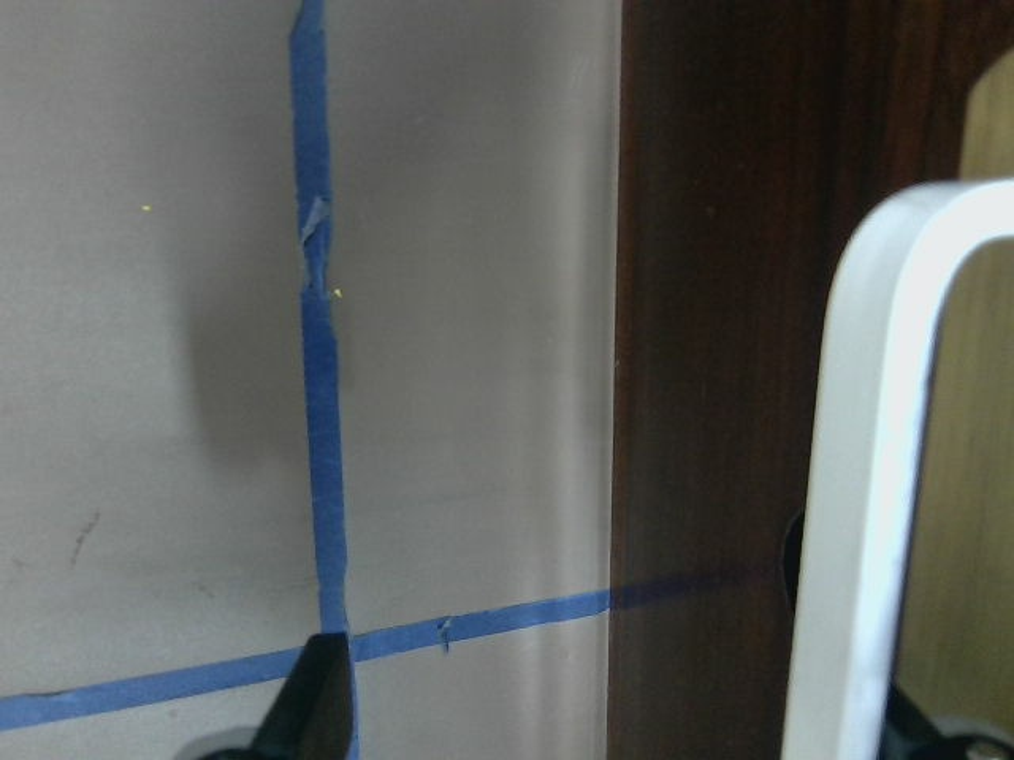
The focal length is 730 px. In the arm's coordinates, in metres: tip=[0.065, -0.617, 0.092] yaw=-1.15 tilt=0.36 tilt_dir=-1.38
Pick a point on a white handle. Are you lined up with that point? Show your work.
White handle: pixel (864, 475)
Where the gripper would land: (450, 500)
Error right in the image ≈ 0.031 m
Error up in the image ≈ 0.048 m
Image right, in the arm's axes = (cos(yaw), sin(yaw)) = (cos(-1.15), sin(-1.15)) = (0.408, -0.913)
Image up, in the arm's axes = (-sin(yaw), cos(yaw)) = (0.913, 0.408)
Move = error right · image right + error up · image up = 0.031 · (0.408, -0.913) + 0.048 · (0.913, 0.408) = (0.056, -0.009) m
Goal = tip + move = (0.065, -0.617) + (0.056, -0.009) = (0.121, -0.626) m
Length of the move = √(0.056² + (-0.009)²) = 0.057 m
Lined up (within 0.02 m)? 0.057 ≥ 0.02, so no
